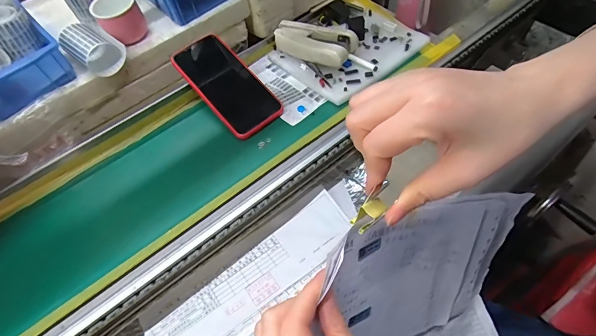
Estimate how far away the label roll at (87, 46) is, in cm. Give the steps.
Edges: (61, 30), (120, 69)
Physical span ≈ 10.1 cm
Span in the image = √((120 − 61)² + (69 − 30)²) = 71 px
Focal length ≈ 350 px
Depth = focal length × physical span / span in the image = 350 × 10.1 / 71 = 49.8 cm
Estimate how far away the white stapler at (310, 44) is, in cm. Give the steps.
Edges: (274, 32), (357, 48)
Physical span ≈ 12.1 cm
Span in the image = √((357 − 274)² + (48 − 32)²) = 85 px
Depth = focal length × physical span / span in the image = 350 × 12.1 / 85 = 49.8 cm
